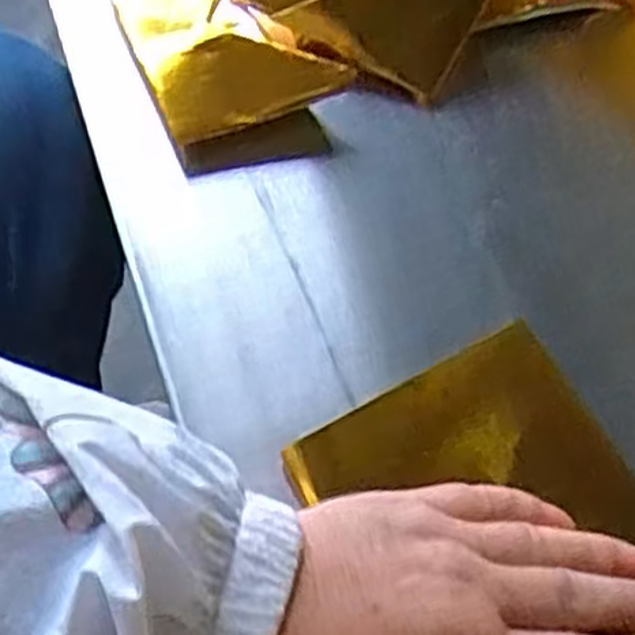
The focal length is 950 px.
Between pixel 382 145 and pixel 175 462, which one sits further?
pixel 382 145

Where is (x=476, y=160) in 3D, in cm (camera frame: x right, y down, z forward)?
(6.6, -6.5, 39.5)

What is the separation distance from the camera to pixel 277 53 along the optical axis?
395mm

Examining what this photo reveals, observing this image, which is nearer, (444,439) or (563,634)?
(563,634)

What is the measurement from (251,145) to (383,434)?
13.3cm

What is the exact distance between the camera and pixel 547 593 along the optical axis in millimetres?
295

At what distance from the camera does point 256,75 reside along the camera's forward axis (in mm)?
391

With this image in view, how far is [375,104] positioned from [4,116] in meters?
0.174

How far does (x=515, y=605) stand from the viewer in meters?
0.288

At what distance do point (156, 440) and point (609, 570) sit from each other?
0.157 m

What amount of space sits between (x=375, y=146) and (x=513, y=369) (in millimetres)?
109

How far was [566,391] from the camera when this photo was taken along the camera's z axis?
1.171ft

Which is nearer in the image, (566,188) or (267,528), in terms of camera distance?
(267,528)

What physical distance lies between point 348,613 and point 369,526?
0.032m

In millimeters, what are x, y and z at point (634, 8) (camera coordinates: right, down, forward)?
(142, -138, 432)

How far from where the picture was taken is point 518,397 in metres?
0.351

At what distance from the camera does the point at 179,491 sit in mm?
262

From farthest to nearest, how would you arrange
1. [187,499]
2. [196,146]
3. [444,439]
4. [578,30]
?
[578,30] → [196,146] → [444,439] → [187,499]

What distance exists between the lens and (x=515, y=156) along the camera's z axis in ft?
1.307

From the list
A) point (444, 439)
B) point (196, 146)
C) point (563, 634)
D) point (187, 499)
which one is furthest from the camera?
point (196, 146)

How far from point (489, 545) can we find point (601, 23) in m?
0.254

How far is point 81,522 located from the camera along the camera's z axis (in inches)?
10.11

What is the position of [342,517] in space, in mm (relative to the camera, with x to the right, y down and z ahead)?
(8, 64, 299)
